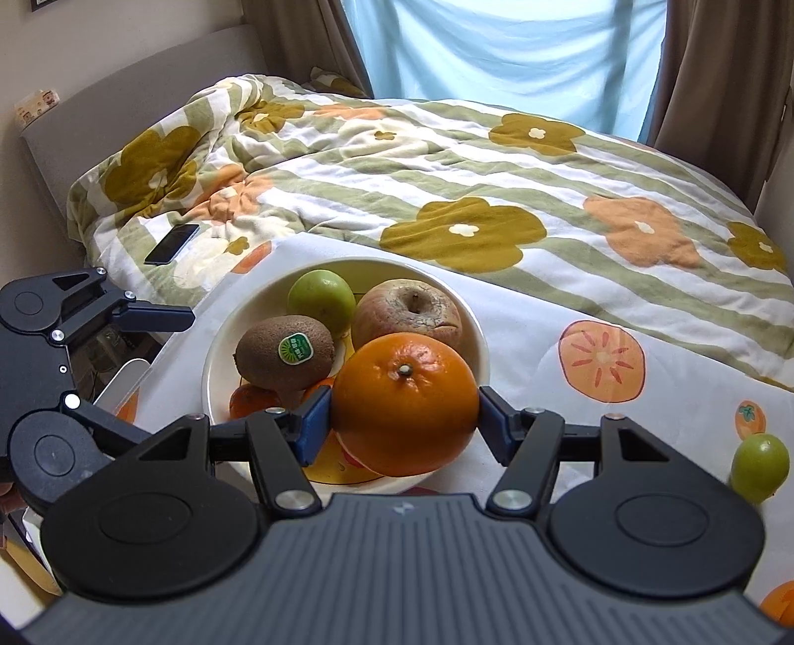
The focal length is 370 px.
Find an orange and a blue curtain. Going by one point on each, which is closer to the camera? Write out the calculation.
Orange: pixel (405, 403), depth ~ 11.5 cm
Blue curtain: pixel (501, 55), depth ~ 115.4 cm
Compare the depths: 11.5 < 115.4
Answer: orange
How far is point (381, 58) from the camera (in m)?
1.341
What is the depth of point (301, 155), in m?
0.953
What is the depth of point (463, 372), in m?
0.125
